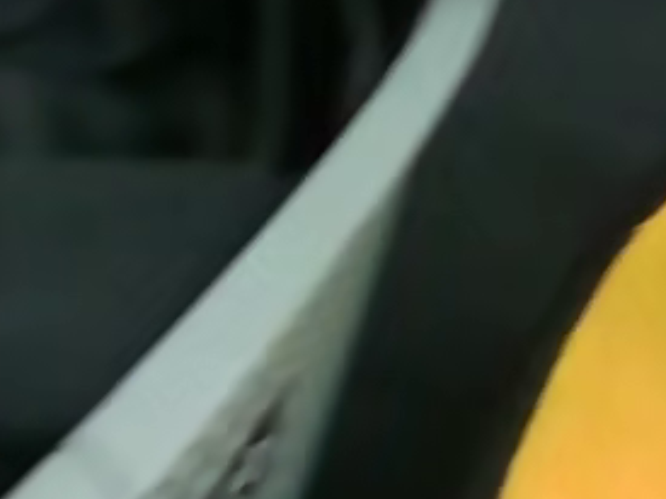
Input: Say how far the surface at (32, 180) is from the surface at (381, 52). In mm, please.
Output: 85
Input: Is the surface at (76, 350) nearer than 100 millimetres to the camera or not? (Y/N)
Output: N
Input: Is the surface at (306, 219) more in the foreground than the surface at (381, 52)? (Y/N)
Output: Y
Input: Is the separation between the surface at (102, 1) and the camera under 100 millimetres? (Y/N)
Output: N
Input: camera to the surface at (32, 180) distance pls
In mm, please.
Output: 180
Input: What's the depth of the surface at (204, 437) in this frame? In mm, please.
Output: 161
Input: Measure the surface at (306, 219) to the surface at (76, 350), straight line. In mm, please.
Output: 48
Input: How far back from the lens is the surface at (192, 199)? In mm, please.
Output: 195
